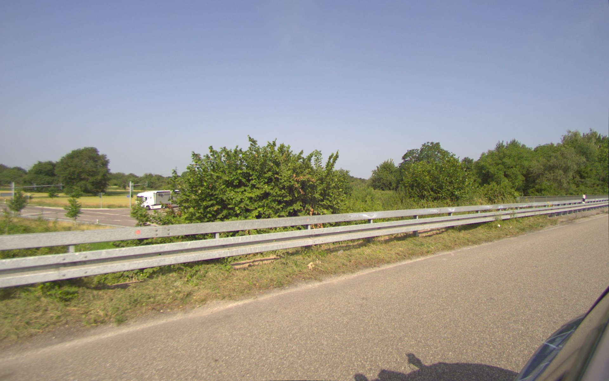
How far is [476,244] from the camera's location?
8.56 metres

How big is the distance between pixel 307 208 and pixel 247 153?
261 centimetres

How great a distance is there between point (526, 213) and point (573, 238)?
147 inches

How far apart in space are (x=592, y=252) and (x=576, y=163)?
4761cm

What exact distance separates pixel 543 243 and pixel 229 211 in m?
9.06

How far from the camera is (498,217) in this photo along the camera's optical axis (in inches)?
456

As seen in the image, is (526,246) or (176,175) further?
(176,175)

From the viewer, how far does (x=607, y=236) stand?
10441 mm

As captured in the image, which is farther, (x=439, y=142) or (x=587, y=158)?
(x=439, y=142)

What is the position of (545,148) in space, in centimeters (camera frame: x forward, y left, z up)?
(6182, -4808, 727)

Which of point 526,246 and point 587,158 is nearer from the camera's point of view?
point 526,246

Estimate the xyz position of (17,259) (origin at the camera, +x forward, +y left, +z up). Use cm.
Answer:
(598, 538, -132)

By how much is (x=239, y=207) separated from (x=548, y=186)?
49658 millimetres

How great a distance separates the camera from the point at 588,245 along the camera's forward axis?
8.58 m

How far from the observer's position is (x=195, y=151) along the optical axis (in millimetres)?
9789

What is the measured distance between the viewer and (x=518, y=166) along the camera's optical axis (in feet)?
172

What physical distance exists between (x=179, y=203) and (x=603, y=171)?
62257 millimetres

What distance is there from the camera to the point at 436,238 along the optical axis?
882 centimetres

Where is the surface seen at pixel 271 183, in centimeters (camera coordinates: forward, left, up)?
(1018, 93, 11)

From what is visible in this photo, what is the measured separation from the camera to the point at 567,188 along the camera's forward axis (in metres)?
42.8

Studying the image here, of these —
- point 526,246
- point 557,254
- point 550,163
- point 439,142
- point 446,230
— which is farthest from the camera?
point 439,142

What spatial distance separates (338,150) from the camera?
1001 centimetres

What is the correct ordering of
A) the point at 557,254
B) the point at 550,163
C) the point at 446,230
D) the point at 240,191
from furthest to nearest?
the point at 550,163 > the point at 240,191 > the point at 446,230 > the point at 557,254
